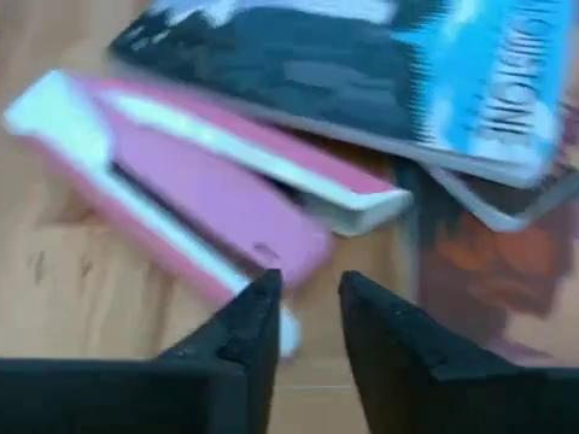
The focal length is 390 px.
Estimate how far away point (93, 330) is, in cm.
16.2
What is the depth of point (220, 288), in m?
0.151
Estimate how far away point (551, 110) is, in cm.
16.9
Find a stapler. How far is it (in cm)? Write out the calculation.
Location: (168, 160)
Edges: (157, 260), (228, 112)
Apparent span = √((228 - 157)² + (260 - 112)²) = 164 px
Real span ≈ 7.8 cm
Distance from the camera = focal length × real span / apparent span = 390 × 7.8 / 164 = 18.5 cm
